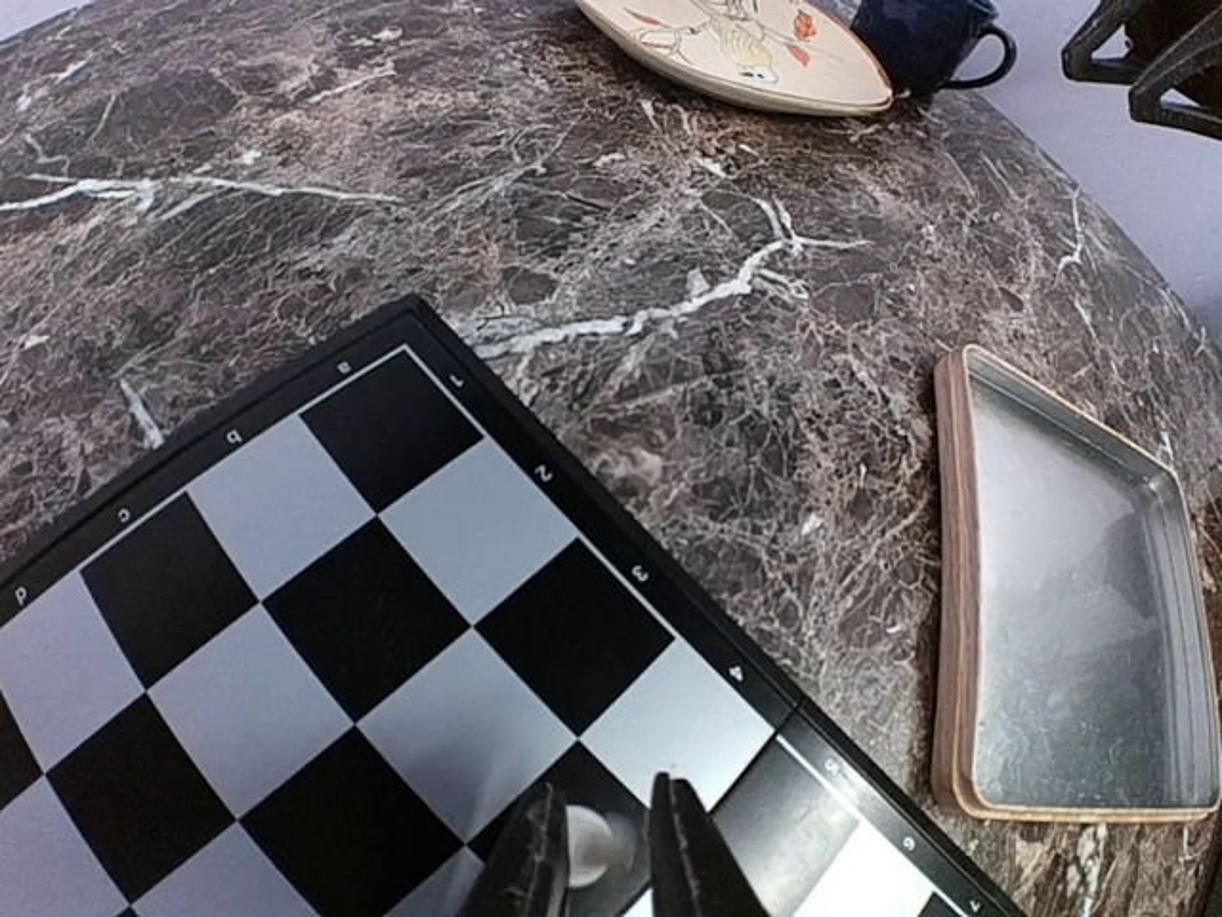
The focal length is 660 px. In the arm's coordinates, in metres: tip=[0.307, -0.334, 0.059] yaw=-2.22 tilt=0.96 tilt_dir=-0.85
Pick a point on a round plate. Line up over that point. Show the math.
Round plate: at (774, 56)
Going straight down, the gripper lands at: (552, 805)
Error right in the image ≈ 0.114 m
Error up in the image ≈ 0.355 m
Image right, in the arm's axes = (cos(yaw), sin(yaw)) = (cos(-2.22), sin(-2.22)) = (-0.605, -0.797)
Image up, in the arm's axes = (-sin(yaw), cos(yaw)) = (0.797, -0.605)
Move = error right · image right + error up · image up = 0.114 · (-0.605, -0.797) + 0.355 · (0.797, -0.605) = (0.214, -0.306) m
Target = tip + move = (0.307, -0.334) + (0.214, -0.306) = (0.521, -0.640) m
Distance to move = √(0.214² + (-0.306)²) = 0.373 m
Lined up to begin with (within 0.02 m)? 0.373 ≥ 0.02, so no
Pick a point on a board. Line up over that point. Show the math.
Board: at (358, 612)
Going straight down, the gripper lands at: (552, 805)
Error right in the image ≈ -0.044 m
Error up in the image ≈ 0.037 m
Image right, in the arm's axes = (cos(yaw), sin(yaw)) = (cos(-2.22), sin(-2.22)) = (-0.605, -0.797)
Image up, in the arm's axes = (-sin(yaw), cos(yaw)) = (0.797, -0.605)
Move = error right · image right + error up · image up = -0.044 · (-0.605, -0.797) + 0.037 · (0.797, -0.605) = (0.056, 0.013) m
Target = tip + move = (0.307, -0.334) + (0.056, 0.013) = (0.363, -0.321) m
Distance to move = √(0.056² + 0.013²) = 0.057 m
Lined up to begin with (within 0.02 m)? 0.057 ≥ 0.02, so no
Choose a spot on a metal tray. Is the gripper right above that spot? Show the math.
Metal tray: at (1075, 673)
Going straight down, the gripper lands at: (552, 805)
Error right in the image ≈ 0.188 m
Error up in the image ≈ 0.023 m
Image right, in the arm's axes = (cos(yaw), sin(yaw)) = (cos(-2.22), sin(-2.22)) = (-0.605, -0.797)
Image up, in the arm's axes = (-sin(yaw), cos(yaw)) = (0.797, -0.605)
Move = error right · image right + error up · image up = 0.188 · (-0.605, -0.797) + 0.023 · (0.797, -0.605) = (-0.095, -0.164) m
Target = tip + move = (0.307, -0.334) + (-0.095, -0.164) = (0.212, -0.498) m
Distance to move = √((-0.095)² + (-0.164)²) = 0.190 m
Lined up (within 0.02 m)? 0.190 ≥ 0.02, so no
